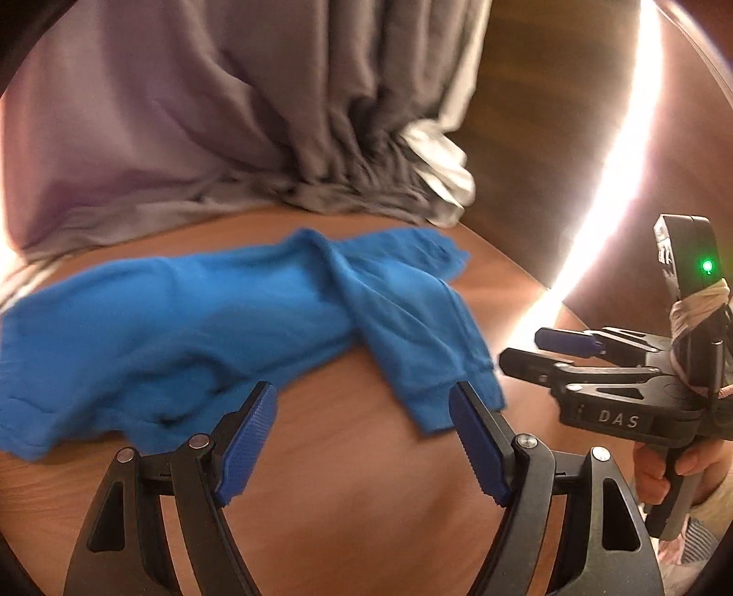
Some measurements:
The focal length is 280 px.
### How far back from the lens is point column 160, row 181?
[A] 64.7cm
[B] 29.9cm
[B] 29.9cm

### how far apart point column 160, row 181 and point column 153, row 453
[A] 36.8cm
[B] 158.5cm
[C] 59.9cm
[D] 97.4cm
[A] 36.8cm

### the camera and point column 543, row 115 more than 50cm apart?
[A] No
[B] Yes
[A] No

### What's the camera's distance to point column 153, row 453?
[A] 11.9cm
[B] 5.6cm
[A] 11.9cm

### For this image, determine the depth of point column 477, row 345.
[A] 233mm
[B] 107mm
[A] 233mm

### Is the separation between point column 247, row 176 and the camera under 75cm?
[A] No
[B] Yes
[B] Yes

